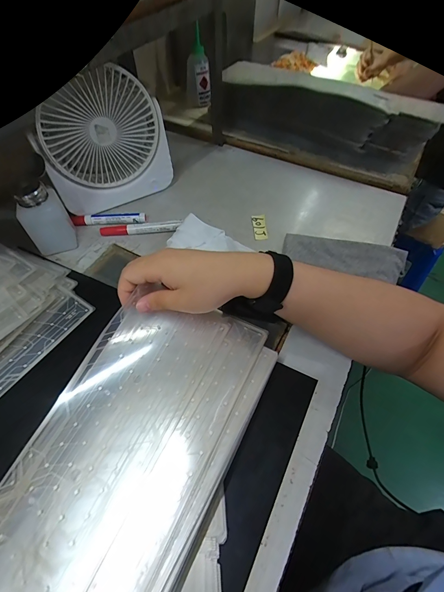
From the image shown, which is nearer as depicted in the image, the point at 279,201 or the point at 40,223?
the point at 40,223

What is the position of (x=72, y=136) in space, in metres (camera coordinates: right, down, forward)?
(-0.210, -0.225, 0.419)

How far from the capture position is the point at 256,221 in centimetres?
49.5

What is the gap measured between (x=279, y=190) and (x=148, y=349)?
1.264 feet

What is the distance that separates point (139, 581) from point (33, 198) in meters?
0.430

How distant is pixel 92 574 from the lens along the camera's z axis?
0.719 feet

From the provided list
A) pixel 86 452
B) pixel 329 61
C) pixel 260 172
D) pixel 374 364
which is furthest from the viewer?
pixel 329 61

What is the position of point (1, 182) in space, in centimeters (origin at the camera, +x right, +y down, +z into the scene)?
(-40.8, -20.9, 54.7)

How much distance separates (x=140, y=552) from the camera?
0.745ft

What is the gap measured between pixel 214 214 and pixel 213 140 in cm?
22.7

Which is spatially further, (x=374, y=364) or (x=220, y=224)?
(x=220, y=224)

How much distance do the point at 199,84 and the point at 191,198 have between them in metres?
0.379

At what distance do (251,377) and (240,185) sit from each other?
0.374m

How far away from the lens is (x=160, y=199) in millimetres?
537

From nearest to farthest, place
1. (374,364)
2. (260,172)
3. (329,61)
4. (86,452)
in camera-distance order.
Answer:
(86,452) < (374,364) < (260,172) < (329,61)

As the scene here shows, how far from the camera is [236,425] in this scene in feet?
0.938

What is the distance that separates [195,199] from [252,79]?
16.04 inches

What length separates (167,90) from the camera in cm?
82.6

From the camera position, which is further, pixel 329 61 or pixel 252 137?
pixel 329 61

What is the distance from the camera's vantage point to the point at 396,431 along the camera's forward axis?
0.646 meters

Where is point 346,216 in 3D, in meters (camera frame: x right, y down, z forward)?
(0.213, -0.137, 0.507)

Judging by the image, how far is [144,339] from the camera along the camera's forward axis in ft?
1.096

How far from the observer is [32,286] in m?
0.372
